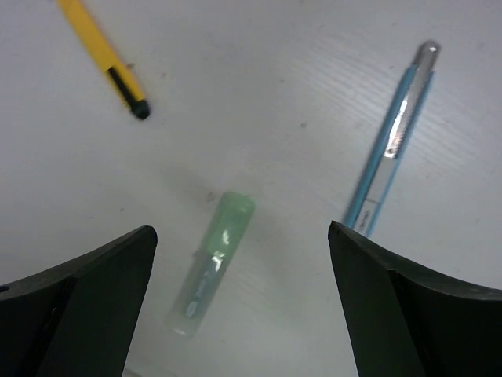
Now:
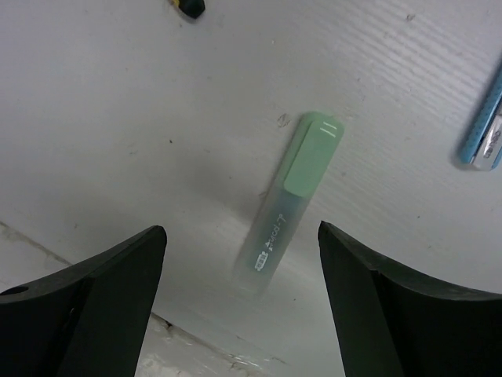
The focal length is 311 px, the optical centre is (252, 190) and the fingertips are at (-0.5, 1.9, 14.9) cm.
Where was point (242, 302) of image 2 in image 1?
[176, 344]
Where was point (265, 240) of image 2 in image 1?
[195, 292]
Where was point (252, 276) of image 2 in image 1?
[185, 322]
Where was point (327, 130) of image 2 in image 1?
[242, 206]
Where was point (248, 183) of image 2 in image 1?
[184, 243]
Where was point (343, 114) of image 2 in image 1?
[256, 193]
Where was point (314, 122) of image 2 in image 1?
[233, 200]
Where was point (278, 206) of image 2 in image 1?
[206, 264]
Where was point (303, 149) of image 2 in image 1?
[222, 221]
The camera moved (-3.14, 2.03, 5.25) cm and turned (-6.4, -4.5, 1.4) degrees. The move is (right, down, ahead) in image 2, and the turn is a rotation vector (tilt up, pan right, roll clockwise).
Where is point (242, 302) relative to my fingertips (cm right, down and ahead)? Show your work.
Match in image 1: (176, 344)
Lens distortion: small
Without the rotation = (176, 344) rotated by (6.4, 4.5, -1.4) degrees = (207, 302)
Shift in x = 207 - 242 = -35 px
Pixels from centre = 207 - 252 = -45 px
Depth = (focal length * move right - pixels from centre * move ahead) / shift = (311 * (-3.14) - (-45) * 5.25) / (-35) = (-976.54 - (-236.25)) / (-35) = -740.29 / (-35) = 21.2 cm
Right of the camera = (x - centre x) * depth / focal length = (242 - 252) * 21.2 / 311 = -0.7 cm
Down from the camera = (y - centre y) * depth / focal length = (302 - 190) * 21.2 / 311 = 7.6 cm
From the fingertips = (right, down, depth) - fingertips = (-0.7, 7.6, 21.2) - (-0.5, 1.9, 14.9) = (-0.2, 5.7, 6.3) cm
Between the fingers? no
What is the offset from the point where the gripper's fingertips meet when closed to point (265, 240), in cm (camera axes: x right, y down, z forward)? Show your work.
Match in image 1: (195, 292)
Lens distortion: small
Without the rotation = (195, 292) rotated by (6.4, 4.5, -1.4) degrees = (223, 255)
Shift in x = 223 - 265 = -42 px
Pixels from centre = 223 - 252 = -29 px
Depth = (focal length * move right - pixels from centre * move ahead) / shift = (311 * (-3.14) - (-29) * 5.25) / (-42) = (-976.54 - (-152.25)) / (-42) = -824.29 / (-42) = 19.6 cm
Right of the camera = (x - centre x) * depth / focal length = (265 - 252) * 19.6 / 311 = 0.8 cm
Down from the camera = (y - centre y) * depth / focal length = (240 - 190) * 19.6 / 311 = 3.2 cm
From the fingertips = (right, down, depth) - fingertips = (0.8, 3.2, 19.6) - (-0.5, 1.9, 14.9) = (1.3, 1.3, 4.7) cm
Between the fingers? no
